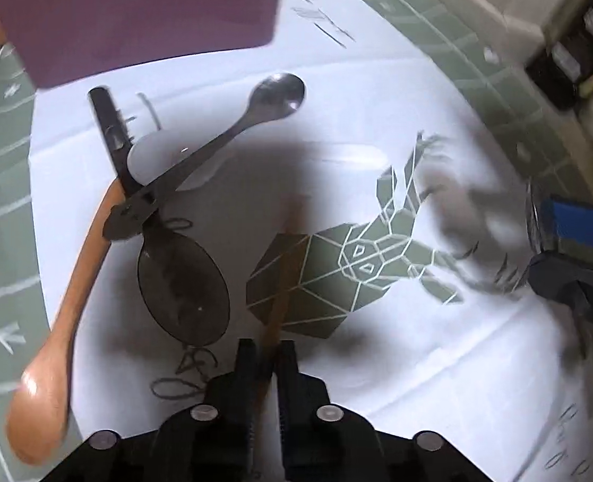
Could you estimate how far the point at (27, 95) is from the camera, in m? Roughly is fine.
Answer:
0.16 metres
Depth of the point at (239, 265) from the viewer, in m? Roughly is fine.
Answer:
0.14 metres
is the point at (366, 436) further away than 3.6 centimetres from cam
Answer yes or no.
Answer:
Yes
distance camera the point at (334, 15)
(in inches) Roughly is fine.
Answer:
9 inches
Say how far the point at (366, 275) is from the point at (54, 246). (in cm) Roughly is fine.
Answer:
15 centimetres
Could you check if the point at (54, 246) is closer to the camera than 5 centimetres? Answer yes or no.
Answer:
No
